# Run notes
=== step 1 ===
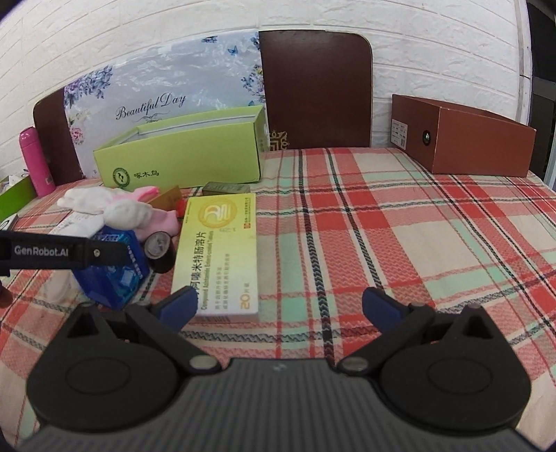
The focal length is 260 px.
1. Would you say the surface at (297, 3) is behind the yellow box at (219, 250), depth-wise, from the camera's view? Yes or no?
yes
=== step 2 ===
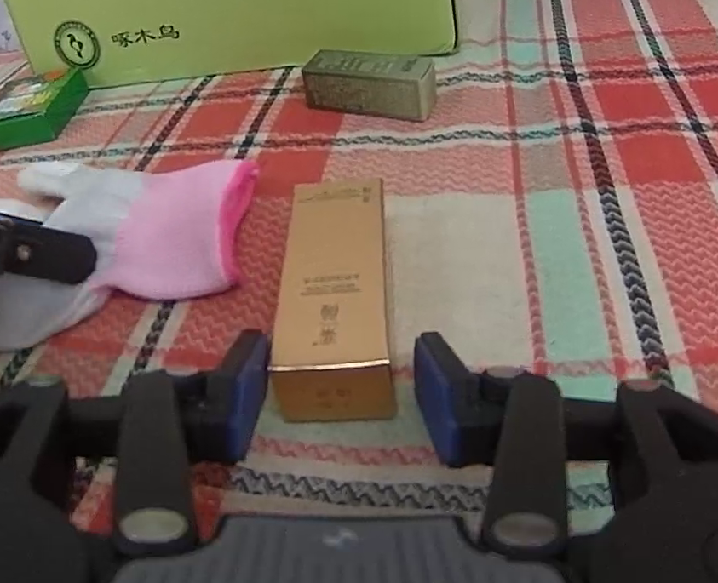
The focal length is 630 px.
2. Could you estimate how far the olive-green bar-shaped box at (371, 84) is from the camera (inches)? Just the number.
10.9
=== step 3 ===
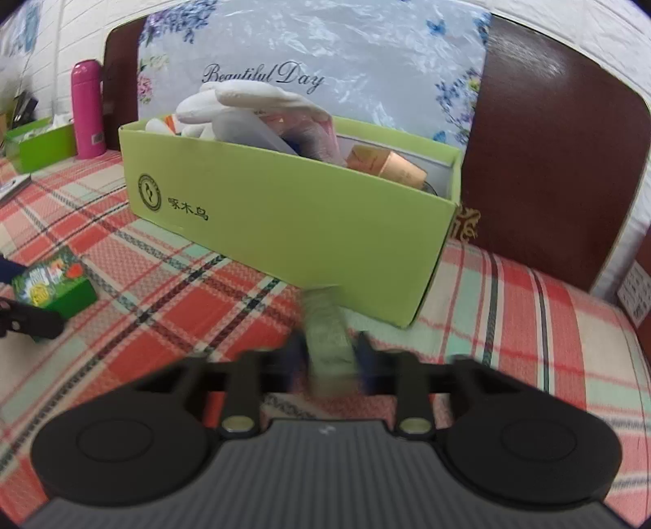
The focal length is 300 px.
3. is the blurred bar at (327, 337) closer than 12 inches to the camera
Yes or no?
yes
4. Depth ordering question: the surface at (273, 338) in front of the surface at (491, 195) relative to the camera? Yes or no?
yes
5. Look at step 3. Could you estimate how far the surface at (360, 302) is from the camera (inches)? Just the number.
7.3
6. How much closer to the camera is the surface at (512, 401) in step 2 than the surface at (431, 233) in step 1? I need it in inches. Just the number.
6.3
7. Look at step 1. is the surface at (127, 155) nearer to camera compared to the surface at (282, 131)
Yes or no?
yes
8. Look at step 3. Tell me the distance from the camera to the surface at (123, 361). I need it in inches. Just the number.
5.3
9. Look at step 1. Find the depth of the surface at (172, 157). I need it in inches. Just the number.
13.6
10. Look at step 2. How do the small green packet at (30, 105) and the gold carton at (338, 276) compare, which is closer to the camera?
gold carton
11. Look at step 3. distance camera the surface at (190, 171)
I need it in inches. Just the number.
7.5
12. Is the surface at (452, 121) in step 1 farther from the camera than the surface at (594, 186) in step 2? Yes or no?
yes
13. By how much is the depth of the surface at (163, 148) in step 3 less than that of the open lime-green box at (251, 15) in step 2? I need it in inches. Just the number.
5.0
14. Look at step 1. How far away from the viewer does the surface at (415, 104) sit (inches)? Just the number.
14.4
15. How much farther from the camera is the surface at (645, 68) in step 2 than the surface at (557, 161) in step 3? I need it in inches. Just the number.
2.4
